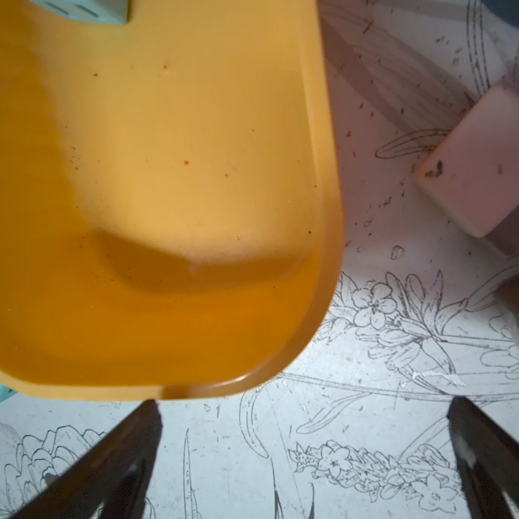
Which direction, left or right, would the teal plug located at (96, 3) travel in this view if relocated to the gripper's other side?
Right
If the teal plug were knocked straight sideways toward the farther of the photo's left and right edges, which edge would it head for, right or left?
Right
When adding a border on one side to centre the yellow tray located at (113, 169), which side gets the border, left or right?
Left
